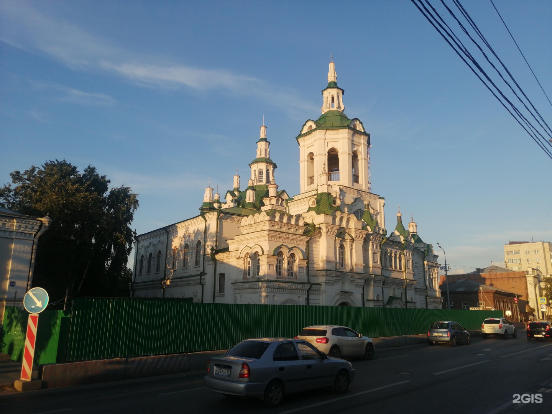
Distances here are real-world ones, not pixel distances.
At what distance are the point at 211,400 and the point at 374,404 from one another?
11.5 ft

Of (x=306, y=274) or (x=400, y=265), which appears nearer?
(x=306, y=274)

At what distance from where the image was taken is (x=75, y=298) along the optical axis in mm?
12406

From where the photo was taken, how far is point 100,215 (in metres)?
28.5

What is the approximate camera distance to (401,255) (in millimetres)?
38844

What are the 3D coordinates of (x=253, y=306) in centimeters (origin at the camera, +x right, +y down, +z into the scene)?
(-93, 418, 1747)

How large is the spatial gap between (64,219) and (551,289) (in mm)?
67624

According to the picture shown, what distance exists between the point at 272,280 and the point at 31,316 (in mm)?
15961

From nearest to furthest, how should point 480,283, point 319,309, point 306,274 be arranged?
1. point 319,309
2. point 306,274
3. point 480,283

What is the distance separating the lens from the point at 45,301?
10664mm

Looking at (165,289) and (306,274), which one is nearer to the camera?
(306,274)

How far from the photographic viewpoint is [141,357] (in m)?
12.9

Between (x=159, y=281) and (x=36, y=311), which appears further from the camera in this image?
(x=159, y=281)

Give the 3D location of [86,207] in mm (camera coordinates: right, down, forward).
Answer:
(-12675, 39, 27859)

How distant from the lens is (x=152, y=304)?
46.3ft

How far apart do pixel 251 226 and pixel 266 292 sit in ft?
15.6

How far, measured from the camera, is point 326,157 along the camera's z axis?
36094mm

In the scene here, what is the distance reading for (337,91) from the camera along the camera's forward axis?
38.3 metres

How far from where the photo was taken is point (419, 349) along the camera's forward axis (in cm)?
2147

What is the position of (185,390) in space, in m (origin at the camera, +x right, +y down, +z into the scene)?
(-2.25, 4.59, 10.38)

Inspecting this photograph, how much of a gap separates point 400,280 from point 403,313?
1050cm

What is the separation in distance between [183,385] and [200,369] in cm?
354

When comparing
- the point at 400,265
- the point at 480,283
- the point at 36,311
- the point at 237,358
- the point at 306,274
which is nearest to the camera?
the point at 237,358
